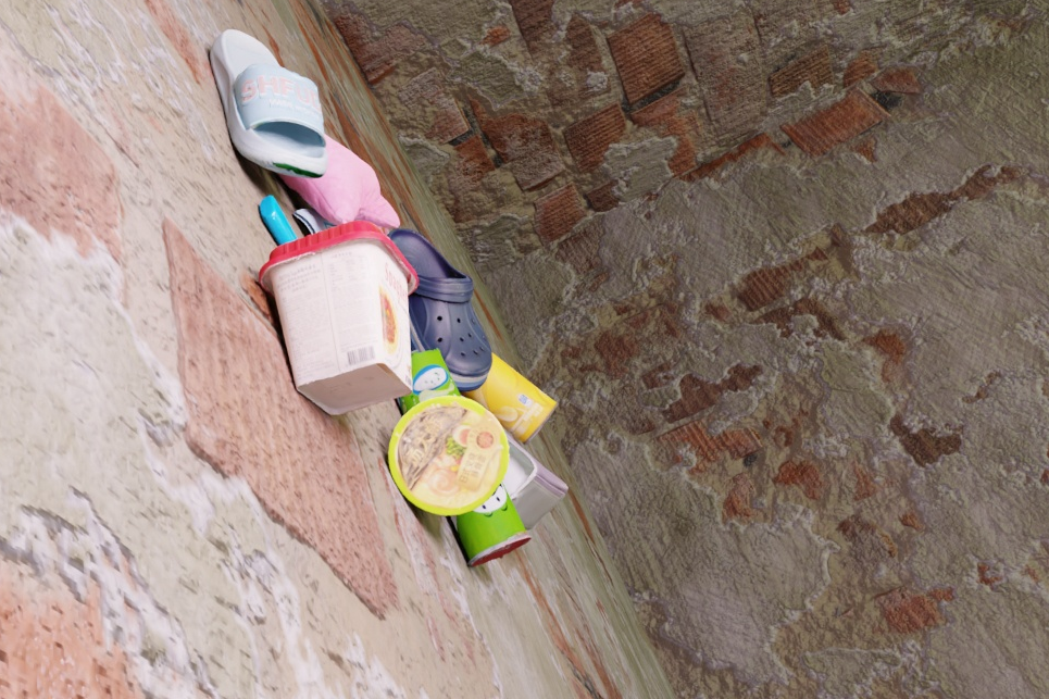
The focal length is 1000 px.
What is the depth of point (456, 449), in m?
0.925
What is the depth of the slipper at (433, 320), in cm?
122.9
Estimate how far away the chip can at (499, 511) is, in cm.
108.7
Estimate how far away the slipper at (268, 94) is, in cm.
103.6
